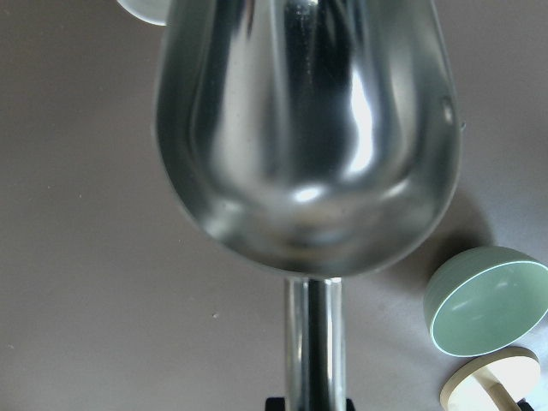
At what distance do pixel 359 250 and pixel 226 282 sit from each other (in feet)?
0.888

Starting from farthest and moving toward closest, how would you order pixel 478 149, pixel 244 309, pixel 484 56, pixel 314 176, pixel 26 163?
pixel 244 309
pixel 478 149
pixel 484 56
pixel 26 163
pixel 314 176

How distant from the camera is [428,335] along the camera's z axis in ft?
1.604

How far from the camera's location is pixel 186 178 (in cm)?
14.3

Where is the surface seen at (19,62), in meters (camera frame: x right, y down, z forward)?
(-0.168, -0.093, 0.259)

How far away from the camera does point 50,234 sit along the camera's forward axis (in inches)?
12.83

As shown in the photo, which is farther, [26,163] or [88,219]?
[88,219]

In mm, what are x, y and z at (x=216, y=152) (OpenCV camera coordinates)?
(-21, -18, 138)

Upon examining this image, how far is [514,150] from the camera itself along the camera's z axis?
368 millimetres

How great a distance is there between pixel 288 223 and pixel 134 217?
0.238 meters

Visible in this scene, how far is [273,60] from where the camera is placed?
14.1 centimetres

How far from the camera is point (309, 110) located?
0.137 metres

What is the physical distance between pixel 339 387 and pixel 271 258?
0.139 ft

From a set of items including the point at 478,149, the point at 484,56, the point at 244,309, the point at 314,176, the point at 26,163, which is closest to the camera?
the point at 314,176

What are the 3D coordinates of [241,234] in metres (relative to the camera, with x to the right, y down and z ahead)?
(-0.011, 0.010, 0.131)

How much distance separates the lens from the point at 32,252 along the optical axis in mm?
331

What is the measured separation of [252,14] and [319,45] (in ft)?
0.092

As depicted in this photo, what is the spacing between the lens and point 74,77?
26.9cm

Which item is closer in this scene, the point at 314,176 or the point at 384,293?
the point at 314,176

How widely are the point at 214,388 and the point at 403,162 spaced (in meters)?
0.412

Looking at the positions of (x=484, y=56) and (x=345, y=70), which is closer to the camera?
(x=345, y=70)

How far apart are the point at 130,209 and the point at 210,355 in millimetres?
202

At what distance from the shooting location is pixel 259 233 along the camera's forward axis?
129 millimetres
